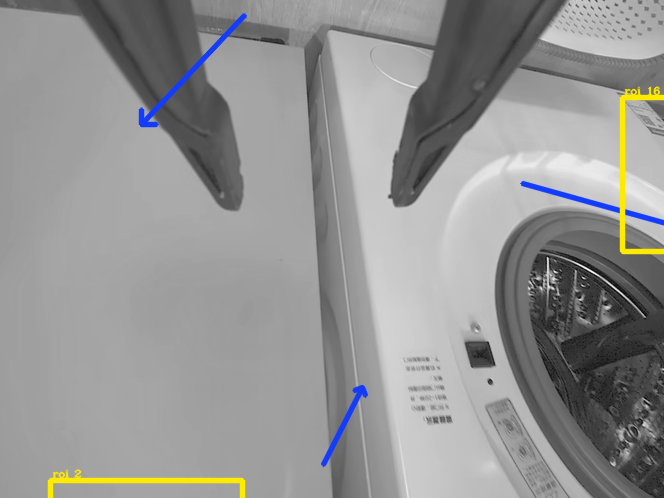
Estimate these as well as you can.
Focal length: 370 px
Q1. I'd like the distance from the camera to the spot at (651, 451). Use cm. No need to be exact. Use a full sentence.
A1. Along the camera's viewing axis, the spot at (651, 451) is 51 cm out.

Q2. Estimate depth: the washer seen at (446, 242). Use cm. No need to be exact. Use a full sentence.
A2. Seen from the camera, the washer seen at (446, 242) lies at a depth of 36 cm.

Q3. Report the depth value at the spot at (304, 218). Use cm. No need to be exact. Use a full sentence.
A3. The camera is separated from the spot at (304, 218) by 34 cm.

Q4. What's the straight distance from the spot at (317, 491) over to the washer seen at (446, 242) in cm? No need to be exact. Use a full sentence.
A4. In the real scene, the spot at (317, 491) and the washer seen at (446, 242) are separated by 24 cm, point to point.

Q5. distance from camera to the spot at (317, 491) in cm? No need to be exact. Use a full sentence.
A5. As far as I can tell, the spot at (317, 491) is 22 cm from the camera.

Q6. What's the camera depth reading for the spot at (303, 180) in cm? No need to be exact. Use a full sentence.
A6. The distance from the camera to the spot at (303, 180) comes out to 36 cm.

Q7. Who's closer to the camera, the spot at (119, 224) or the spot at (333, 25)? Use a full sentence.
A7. When the spot at (119, 224) and the spot at (333, 25) are compared by distance to the camera, the closer is the spot at (119, 224).

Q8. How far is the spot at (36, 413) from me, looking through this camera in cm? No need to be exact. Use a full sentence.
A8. The spot at (36, 413) sits 21 cm from the camera.

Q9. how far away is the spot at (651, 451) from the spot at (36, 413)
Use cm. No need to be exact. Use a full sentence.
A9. A string stretched from the spot at (36, 413) to the spot at (651, 451) would measure 74 cm.

